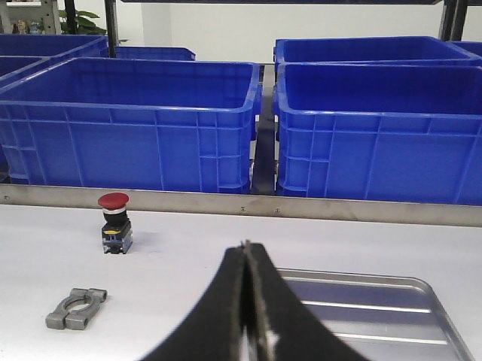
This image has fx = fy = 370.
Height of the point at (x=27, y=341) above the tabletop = 0.0 centimetres
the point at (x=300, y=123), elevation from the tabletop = 15.7 centimetres
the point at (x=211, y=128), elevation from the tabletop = 14.4 centimetres
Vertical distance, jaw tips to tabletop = 20.9 centimetres
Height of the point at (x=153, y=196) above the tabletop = 2.4 centimetres
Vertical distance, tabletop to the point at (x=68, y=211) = 0.0 centimetres
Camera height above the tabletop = 28.0 centimetres
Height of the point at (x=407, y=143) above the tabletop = 13.0 centimetres
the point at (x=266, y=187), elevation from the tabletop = 3.9 centimetres
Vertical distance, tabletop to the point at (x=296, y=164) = 8.9 centimetres
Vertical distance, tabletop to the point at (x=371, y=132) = 14.6 centimetres
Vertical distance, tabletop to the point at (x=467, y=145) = 13.1 centimetres
